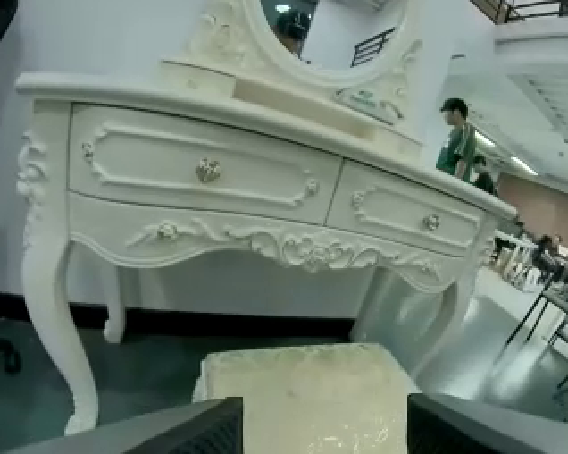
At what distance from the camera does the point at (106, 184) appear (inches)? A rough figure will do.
13 in
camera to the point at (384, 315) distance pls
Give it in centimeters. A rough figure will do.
99 cm
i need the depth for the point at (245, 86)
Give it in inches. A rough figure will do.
24 in
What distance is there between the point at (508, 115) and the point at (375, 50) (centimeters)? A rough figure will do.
427 cm
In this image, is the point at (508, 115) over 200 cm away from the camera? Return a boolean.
True
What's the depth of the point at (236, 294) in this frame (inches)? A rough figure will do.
37 in
